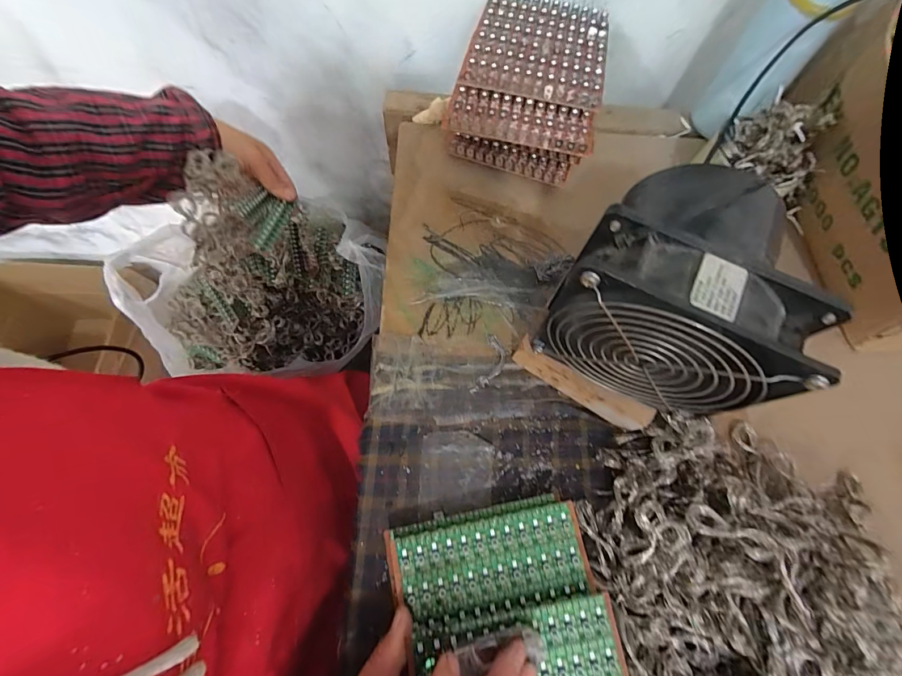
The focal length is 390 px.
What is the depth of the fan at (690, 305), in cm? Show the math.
Endpoints: (543, 319), (850, 319)
Real span ≈ 18.4 cm
Span in the image = 850 − 543 = 307 px
Depth = focal length × real span / span in the image = 390 × 18.4 / 307 = 23.4 cm
